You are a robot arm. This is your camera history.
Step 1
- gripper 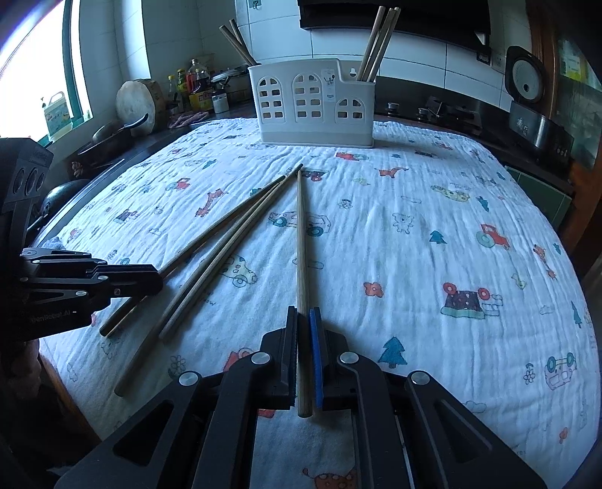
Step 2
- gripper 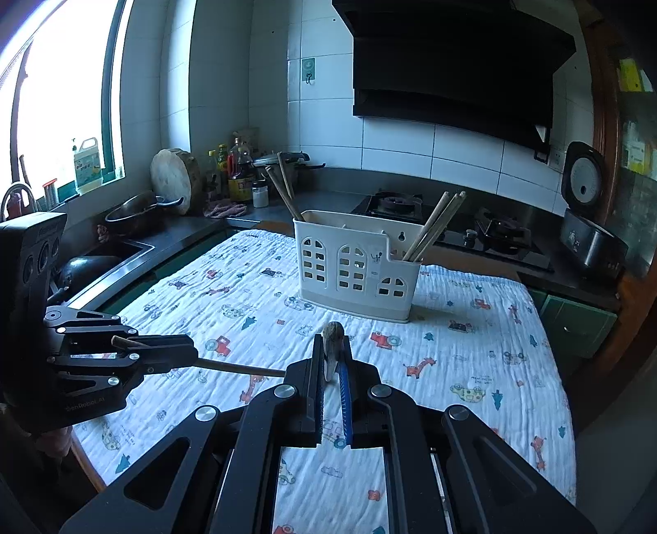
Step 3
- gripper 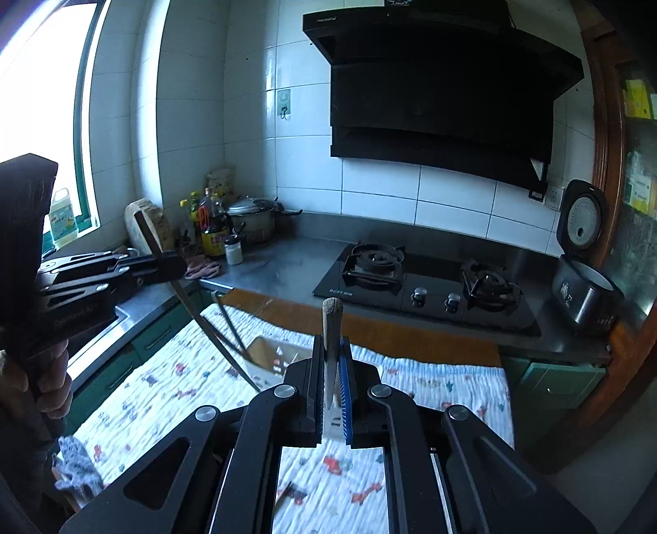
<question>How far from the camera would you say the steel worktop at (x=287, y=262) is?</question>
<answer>37.6 inches</answer>
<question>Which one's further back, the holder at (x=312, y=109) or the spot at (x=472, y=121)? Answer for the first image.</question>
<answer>the spot at (x=472, y=121)</answer>
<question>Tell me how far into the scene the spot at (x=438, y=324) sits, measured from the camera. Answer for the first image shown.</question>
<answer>4.7 inches</answer>
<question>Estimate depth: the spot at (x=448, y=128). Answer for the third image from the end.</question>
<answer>24.2 inches</answer>
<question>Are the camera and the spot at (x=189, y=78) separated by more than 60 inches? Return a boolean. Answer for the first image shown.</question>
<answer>false</answer>
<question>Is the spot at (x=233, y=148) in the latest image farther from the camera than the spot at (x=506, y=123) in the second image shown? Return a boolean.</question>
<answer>true</answer>
